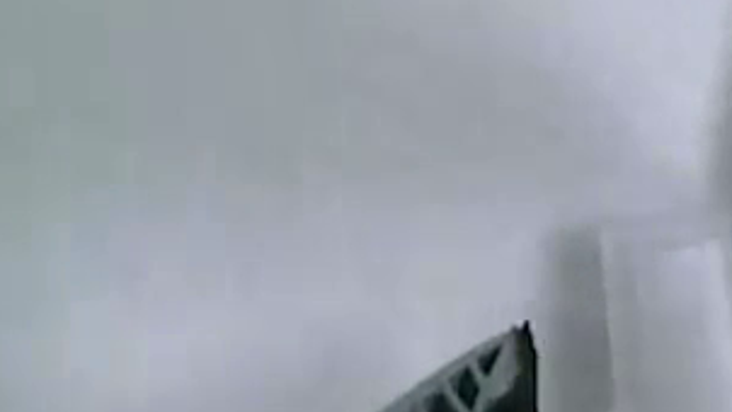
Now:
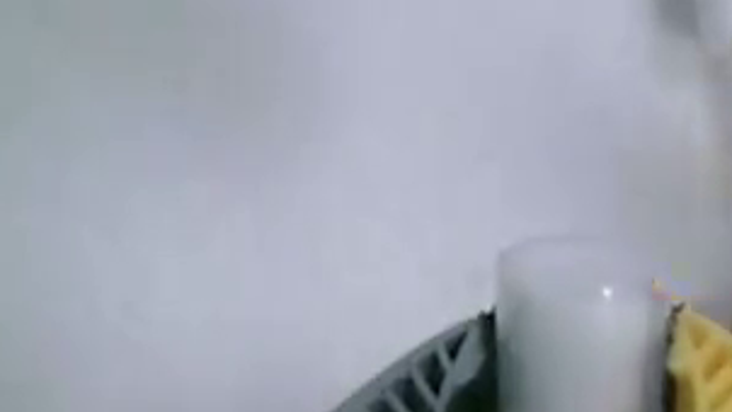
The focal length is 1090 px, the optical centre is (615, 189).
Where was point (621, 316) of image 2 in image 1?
moved
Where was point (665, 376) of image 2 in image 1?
moved
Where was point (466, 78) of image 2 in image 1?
[569, 223]
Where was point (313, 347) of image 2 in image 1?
out of view
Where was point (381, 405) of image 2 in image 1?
on the gripper
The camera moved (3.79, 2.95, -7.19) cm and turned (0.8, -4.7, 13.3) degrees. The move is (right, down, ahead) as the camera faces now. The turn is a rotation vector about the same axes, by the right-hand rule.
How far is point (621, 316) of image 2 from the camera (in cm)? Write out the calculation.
Match in image 1: it moved, so can't triangulate
Estimated depth ≈ 12.2 cm
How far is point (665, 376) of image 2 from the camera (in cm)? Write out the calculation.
Match in image 1: it moved, so can't triangulate
Estimated depth ≈ 12.8 cm
